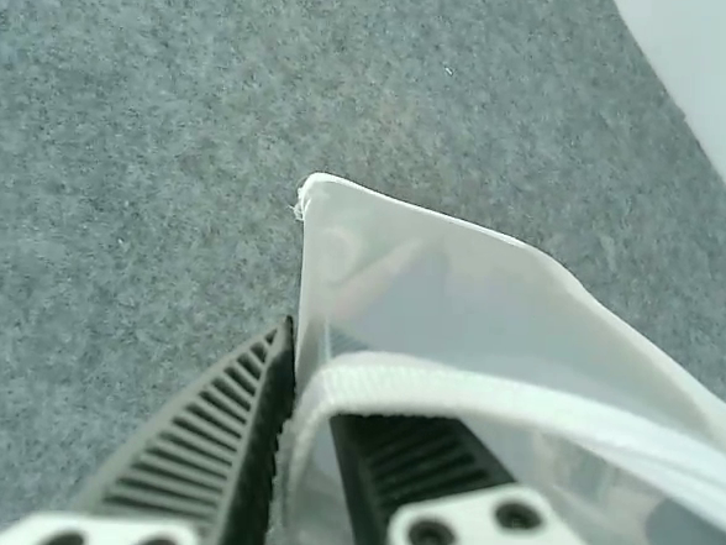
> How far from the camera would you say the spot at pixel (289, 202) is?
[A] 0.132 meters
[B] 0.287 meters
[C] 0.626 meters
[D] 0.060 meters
B
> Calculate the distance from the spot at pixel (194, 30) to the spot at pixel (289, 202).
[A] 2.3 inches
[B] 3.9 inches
B
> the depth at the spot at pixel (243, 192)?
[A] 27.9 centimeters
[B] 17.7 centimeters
A
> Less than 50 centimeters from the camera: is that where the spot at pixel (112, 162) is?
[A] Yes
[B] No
A
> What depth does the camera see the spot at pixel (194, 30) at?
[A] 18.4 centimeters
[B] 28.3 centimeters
B
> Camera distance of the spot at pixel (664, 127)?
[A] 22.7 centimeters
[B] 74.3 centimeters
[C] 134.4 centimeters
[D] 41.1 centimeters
D
